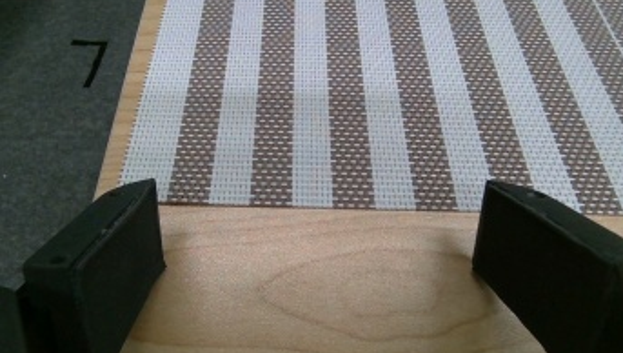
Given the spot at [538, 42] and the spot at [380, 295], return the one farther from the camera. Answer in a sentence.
That would be the spot at [538, 42].
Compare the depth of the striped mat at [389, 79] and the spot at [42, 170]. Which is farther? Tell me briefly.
Looks like the spot at [42, 170].
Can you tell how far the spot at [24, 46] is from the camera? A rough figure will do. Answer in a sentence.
The camera is 0.99 m from the spot at [24, 46].
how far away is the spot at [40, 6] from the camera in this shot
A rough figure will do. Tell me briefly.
About 1.06 m.
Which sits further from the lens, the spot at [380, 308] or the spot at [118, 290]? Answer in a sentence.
The spot at [380, 308], it's more distant.
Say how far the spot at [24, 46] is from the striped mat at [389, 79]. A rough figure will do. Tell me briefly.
Just about 1.21 m.
